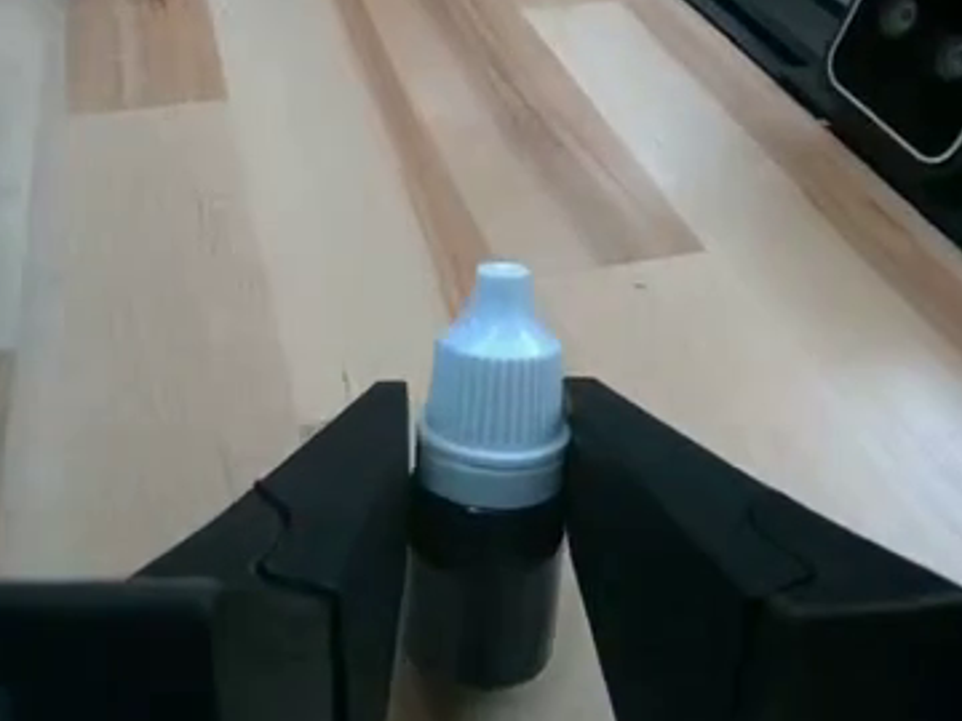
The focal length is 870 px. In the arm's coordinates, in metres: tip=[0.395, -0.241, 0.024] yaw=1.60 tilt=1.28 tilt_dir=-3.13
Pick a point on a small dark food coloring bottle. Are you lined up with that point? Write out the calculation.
Small dark food coloring bottle: at (482, 559)
Going straight down, the gripper lands at: (493, 423)
Gap right in the picture ≈ -0.002 m
Gap up in the picture ≈ -0.018 m
Picture right, in the arm's axes = (cos(yaw), sin(yaw)) = (cos(1.60), sin(1.60)) = (-0.029, 1.000)
Picture up, in the arm's axes = (-sin(yaw), cos(yaw)) = (-1.000, -0.029)
Move = gap right × picture right + gap up × picture up = -0.002 × (-0.029, 1.000) + (-0.018) × (-1.000, -0.029) = (0.018, -0.001) m
New position = tip + move = (0.395, -0.241) + (0.018, -0.001) = (0.413, -0.242) m
Distance to move = √(0.018² + (-0.001)²) = 0.018 m
Lined up (within 0.02 m)? 0.018 < 0.02, so yes
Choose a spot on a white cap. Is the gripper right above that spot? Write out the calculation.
White cap: at (493, 361)
Going straight down, the gripper lands at: (493, 423)
Gap right in the picture ≈ -0.002 m
Gap up in the picture ≈ -0.007 m, ignoring height (the point only appears above the landing spot because of the viewpoint)
Picture right, in the arm's axes = (cos(yaw), sin(yaw)) = (cos(1.60), sin(1.60)) = (-0.029, 1.000)
Picture up, in the arm's axes = (-sin(yaw), cos(yaw)) = (-1.000, -0.029)
Move = gap right × picture right + gap up × picture up = -0.002 × (-0.029, 1.000) + (-0.007) × (-1.000, -0.029) = (0.007, -0.002) m
New position = tip + move = (0.395, -0.241) + (0.007, -0.002) = (0.402, -0.243) m
Distance to move = √(0.007² + (-0.002)²) = 0.007 m
Lined up (within 0.02 m)? 0.007 < 0.02, so yes
